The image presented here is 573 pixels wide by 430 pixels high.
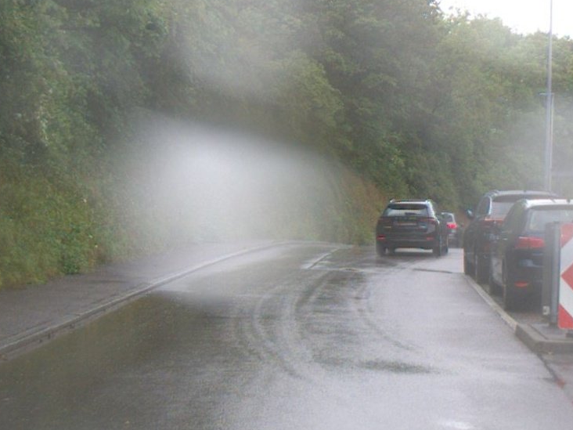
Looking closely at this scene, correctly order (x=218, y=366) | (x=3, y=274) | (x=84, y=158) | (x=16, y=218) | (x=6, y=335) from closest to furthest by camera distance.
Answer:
(x=218, y=366) < (x=6, y=335) < (x=3, y=274) < (x=16, y=218) < (x=84, y=158)

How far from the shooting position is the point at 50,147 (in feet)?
71.4

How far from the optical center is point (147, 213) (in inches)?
1129

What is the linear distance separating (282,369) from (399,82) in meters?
64.2

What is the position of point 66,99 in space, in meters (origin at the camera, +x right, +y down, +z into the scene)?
(-3.96, -1.98, 23.13)

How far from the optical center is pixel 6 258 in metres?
18.0

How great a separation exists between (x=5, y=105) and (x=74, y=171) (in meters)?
3.30

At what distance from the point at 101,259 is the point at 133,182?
16.3 ft

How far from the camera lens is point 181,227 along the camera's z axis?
31662 millimetres

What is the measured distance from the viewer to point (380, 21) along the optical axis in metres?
72.6

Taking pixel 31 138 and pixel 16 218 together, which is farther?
pixel 31 138

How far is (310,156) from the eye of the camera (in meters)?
63.7

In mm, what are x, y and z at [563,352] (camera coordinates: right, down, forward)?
(2712, 1281, 12226)

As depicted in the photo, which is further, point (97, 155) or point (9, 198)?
point (97, 155)

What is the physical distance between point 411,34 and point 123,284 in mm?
55981

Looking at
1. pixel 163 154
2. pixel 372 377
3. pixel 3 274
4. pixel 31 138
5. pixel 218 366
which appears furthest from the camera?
pixel 163 154

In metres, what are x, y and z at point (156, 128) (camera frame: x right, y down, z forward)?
(-3.07, -1.98, 30.32)

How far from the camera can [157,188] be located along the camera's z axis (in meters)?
30.3

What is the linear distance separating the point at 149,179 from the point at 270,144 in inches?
811

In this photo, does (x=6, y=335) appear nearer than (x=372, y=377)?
No

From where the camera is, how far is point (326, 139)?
71158mm

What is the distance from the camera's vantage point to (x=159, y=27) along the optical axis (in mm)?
27329

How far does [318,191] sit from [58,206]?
40.7m
